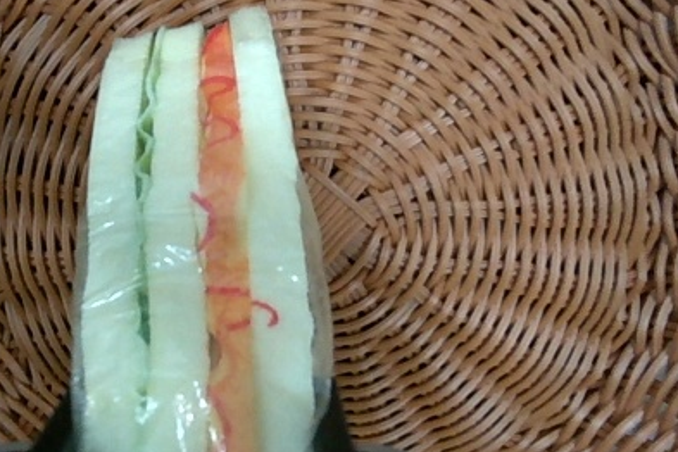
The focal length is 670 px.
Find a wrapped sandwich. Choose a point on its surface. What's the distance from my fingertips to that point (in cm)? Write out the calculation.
Where the fingertips would meet: at (208, 409), depth ~ 16.3 cm
Wrapped sandwich: at (202, 340), depth ~ 13.9 cm
Forward = object depth - fingertip depth = 13.9 - 16.3 = -2.4 cm
Right of the fingertips ~ 0.1 cm
Down from the fingertips ~ -2.2 cm
Distance = sqrt(forward**2 + right**2 + down**2) = sqrt((-2.4)**2 + 0.1**2 + (-2.2)**2) = 3.3 cm
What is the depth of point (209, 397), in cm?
13.4
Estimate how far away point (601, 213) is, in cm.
20.4
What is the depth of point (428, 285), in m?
0.216
